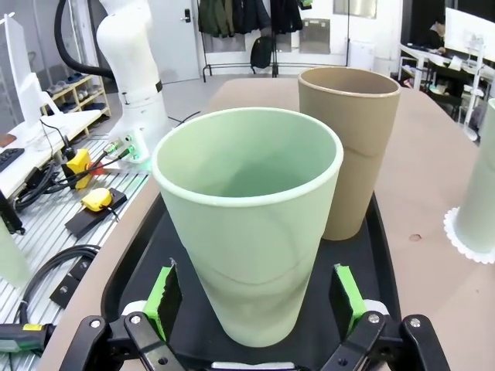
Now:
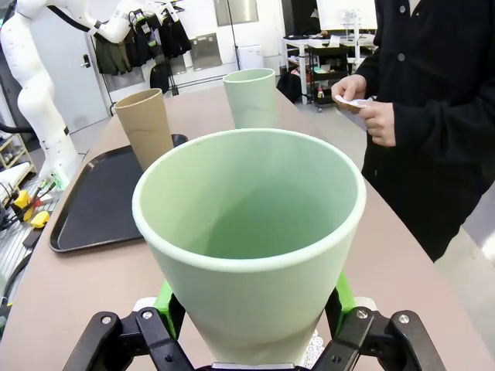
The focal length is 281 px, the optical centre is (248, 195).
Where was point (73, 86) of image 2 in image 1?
[169, 38]
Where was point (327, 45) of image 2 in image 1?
[448, 65]
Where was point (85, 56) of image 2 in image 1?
[186, 10]
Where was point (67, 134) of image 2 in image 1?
[159, 90]
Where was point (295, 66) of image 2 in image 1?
[408, 77]
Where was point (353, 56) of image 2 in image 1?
[471, 84]
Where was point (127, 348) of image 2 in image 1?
on the gripper
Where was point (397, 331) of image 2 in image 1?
on the gripper
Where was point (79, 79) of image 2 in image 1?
[176, 32]
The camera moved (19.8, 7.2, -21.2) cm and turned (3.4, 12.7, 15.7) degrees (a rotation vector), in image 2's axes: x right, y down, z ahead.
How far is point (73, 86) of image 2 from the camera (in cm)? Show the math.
In image 1: (169, 38)
Lens distortion: too large to triangulate
Depth by eye ≈ 349.6 cm
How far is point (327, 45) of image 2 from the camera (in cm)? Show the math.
In image 1: (448, 65)
Lens distortion: too large to triangulate
Depth by eye ≈ 260.3 cm
